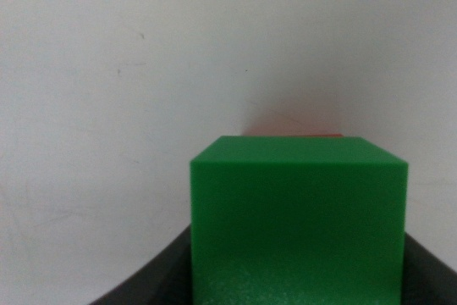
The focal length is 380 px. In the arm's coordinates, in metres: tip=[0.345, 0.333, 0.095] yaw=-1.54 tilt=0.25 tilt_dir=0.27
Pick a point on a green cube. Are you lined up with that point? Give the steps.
Green cube: at (300, 197)
Going straight down, the gripper lands at: (292, 253)
Offset right in the picture ≈ 0.002 m
Offset up in the picture ≈ 0.022 m
Picture right, in the arm's axes = (cos(yaw), sin(yaw)) = (cos(-1.54), sin(-1.54)) = (0.031, -1.000)
Picture up, in the arm's axes = (-sin(yaw), cos(yaw)) = (1.000, 0.031)
Move = offset right × picture right + offset up × picture up = 0.002 × (0.031, -1.000) + 0.022 × (1.000, 0.031) = (0.022, -0.001) m
New position = tip + move = (0.345, 0.333) + (0.022, -0.001) = (0.367, 0.332) m
Length of the move = √(0.022² + (-0.001)²) = 0.022 m
Lined up (within 0.02 m)? 0.022 ≥ 0.02, so no
